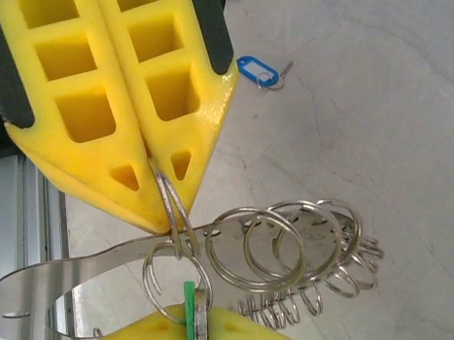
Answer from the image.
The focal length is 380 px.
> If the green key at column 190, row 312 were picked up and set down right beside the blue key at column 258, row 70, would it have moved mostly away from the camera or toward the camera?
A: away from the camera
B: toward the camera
A
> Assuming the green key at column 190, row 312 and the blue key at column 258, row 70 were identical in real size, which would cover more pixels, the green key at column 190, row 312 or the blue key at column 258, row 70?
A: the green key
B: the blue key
A
